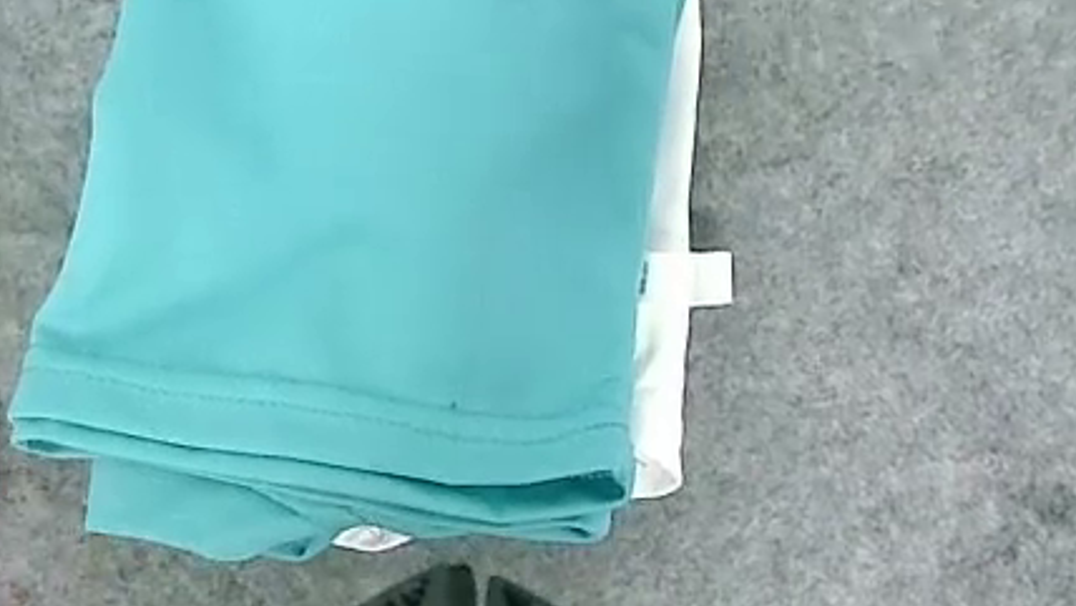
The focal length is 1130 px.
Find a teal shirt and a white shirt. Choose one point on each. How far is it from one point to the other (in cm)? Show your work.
Teal shirt: at (383, 189), depth ≈ 27.5 cm
White shirt: at (680, 189), depth ≈ 29.3 cm
Difference across the image ≈ 7.4 cm
Depth difference = 29.3 - 27.5 = 1.8 cm
Straight-line distance = √(difference across the image² + depth difference²) = √(7.4² + 1.8²) = 7.6 cm
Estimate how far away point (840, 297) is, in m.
0.32
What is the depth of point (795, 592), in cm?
31.3
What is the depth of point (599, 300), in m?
0.27
